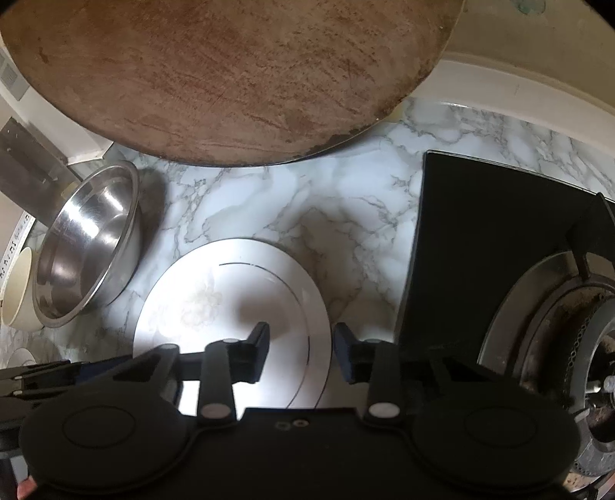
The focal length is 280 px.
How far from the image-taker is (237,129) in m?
0.21

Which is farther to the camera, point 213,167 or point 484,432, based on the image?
point 213,167

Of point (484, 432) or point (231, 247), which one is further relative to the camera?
point (231, 247)

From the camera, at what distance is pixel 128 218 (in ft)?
0.66

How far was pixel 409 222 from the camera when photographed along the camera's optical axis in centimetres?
19.6

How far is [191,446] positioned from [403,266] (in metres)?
0.17

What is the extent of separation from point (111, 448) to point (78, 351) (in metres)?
0.28

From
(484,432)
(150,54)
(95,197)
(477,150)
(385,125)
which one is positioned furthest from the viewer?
(95,197)

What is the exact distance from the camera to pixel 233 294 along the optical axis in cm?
20.4

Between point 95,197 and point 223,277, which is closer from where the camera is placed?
point 223,277

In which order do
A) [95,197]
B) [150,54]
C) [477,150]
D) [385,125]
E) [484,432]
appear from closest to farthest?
[484,432] → [150,54] → [477,150] → [385,125] → [95,197]

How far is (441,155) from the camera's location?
208 millimetres

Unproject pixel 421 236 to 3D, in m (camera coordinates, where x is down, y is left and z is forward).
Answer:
(-0.017, -0.082, 0.184)

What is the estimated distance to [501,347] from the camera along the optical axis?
0.14 meters

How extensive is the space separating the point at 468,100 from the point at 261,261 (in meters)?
0.26

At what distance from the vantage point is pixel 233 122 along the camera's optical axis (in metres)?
0.20

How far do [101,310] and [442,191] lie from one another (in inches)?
12.99

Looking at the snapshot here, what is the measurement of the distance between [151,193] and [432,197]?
0.936 feet

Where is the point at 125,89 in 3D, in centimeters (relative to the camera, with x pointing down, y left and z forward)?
(-14.4, 14.7, 17.2)

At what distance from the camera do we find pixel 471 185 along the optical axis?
0.621ft

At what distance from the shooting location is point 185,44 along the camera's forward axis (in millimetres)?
134

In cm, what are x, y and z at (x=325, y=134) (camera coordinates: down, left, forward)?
(-9.5, -1.8, 19.8)

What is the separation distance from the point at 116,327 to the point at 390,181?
0.902ft
